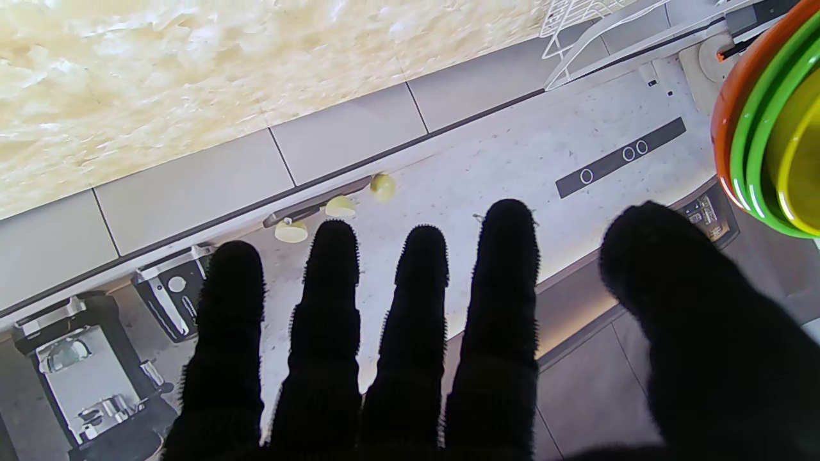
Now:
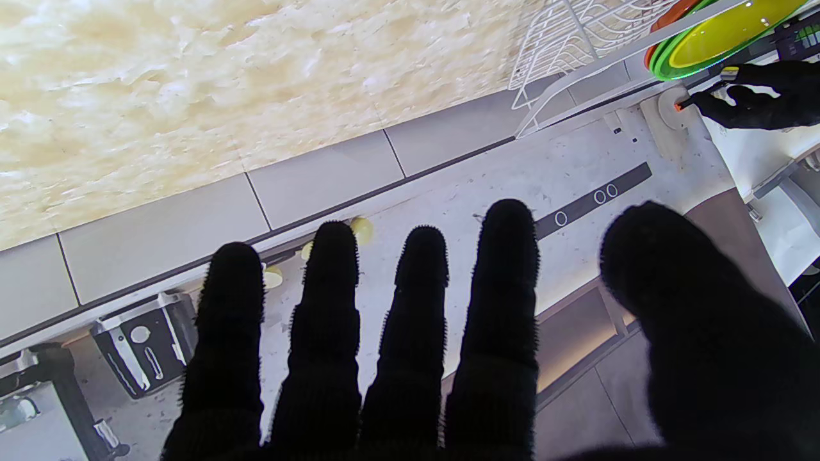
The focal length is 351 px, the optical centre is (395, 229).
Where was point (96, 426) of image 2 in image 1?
[142, 366]
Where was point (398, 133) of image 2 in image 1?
[421, 85]
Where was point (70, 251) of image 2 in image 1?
[106, 205]
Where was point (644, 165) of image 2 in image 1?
[678, 120]
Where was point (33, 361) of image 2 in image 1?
[81, 307]
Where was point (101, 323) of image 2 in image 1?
[140, 273]
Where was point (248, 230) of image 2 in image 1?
[272, 186]
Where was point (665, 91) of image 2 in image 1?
[708, 39]
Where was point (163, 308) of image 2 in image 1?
[196, 260]
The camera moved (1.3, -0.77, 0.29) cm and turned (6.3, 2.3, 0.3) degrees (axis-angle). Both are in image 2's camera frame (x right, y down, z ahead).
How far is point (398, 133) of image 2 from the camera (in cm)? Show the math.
Match in image 1: (421, 85)
Lens distortion: small
Corrected for the turn = (421, 85) rotated by (-6.3, -2.3, -0.3) degrees = (406, 128)
Parallax in x = 406 − 398 = 8 px, too small to triangulate
Depth by eye ≈ 59.9 cm
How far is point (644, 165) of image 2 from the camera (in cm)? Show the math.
Match in image 1: (678, 120)
Lens distortion: small
Corrected for the turn = (678, 120) rotated by (-6.3, -2.3, -0.3) degrees = (648, 162)
Parallax in x = 648 − 644 = 4 px, too small to triangulate
Depth by eye ≈ 83.7 cm
